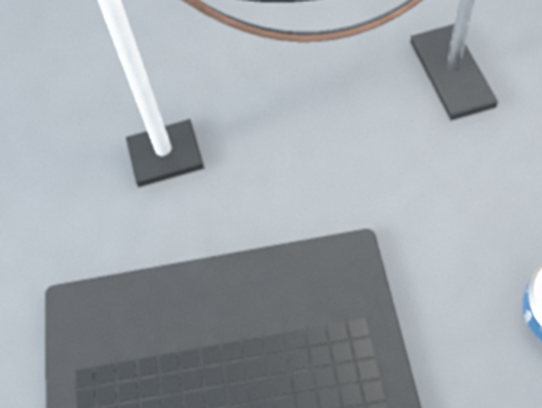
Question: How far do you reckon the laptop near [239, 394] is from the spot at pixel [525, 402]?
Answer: Approximately 0.242 meters

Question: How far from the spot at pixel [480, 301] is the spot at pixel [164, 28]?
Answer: Approximately 0.472 meters

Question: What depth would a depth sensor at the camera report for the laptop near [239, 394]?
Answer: Approximately 0.657 meters

